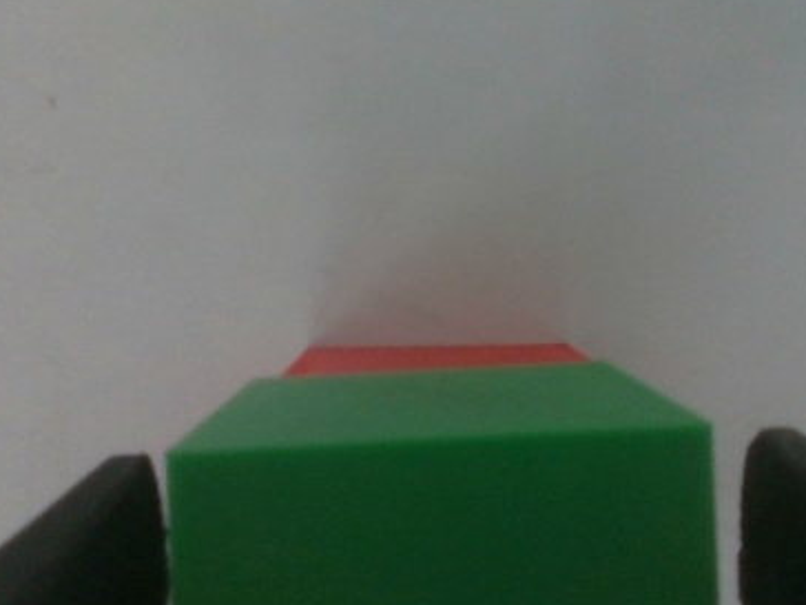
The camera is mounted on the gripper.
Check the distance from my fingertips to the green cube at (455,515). approximately 3 cm
